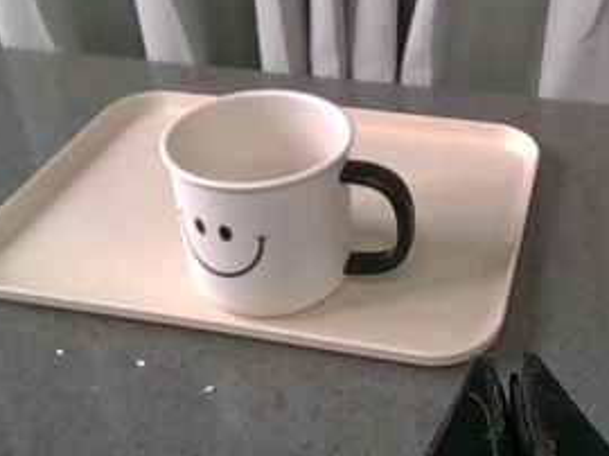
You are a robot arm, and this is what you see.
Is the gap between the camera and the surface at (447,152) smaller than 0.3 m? no
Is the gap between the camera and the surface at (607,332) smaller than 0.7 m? yes
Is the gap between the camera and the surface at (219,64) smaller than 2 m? yes
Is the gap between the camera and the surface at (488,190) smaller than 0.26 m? no
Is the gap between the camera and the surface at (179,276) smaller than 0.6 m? yes
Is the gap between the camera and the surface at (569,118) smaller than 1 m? yes
